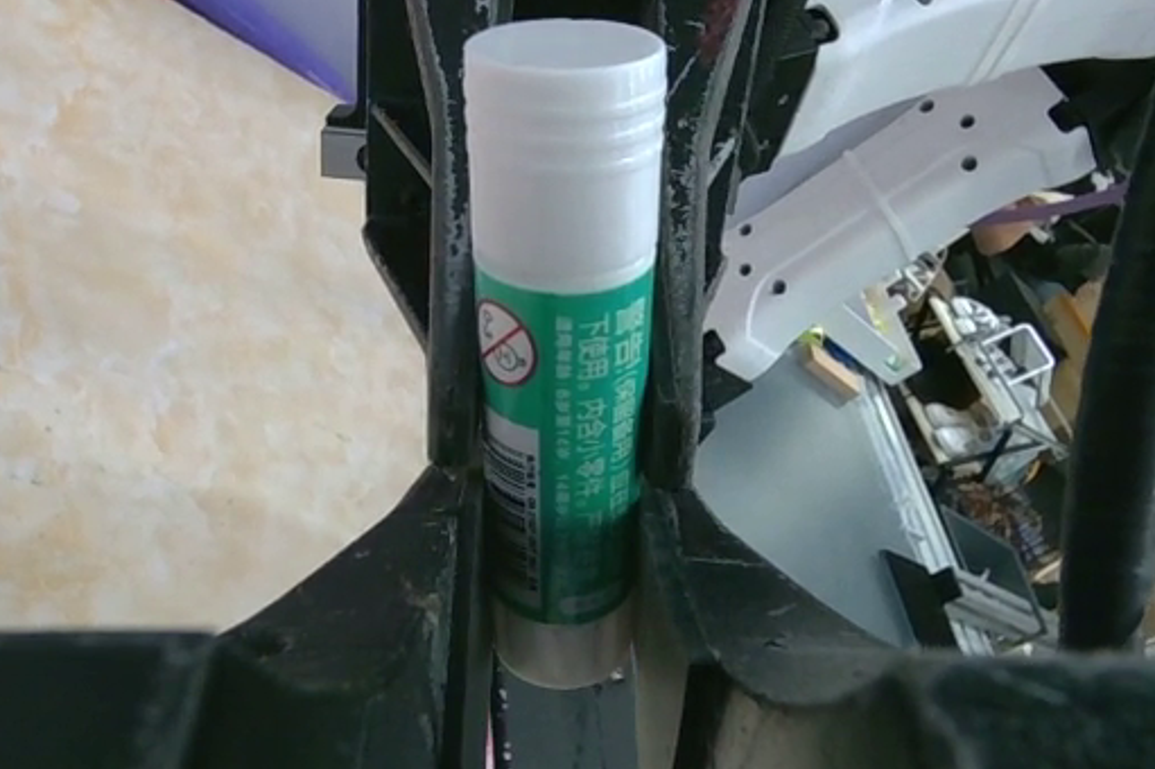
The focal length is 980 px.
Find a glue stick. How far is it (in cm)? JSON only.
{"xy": [561, 73], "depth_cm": 8.8}
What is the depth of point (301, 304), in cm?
53.7
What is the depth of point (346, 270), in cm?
58.1
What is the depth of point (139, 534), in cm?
39.3
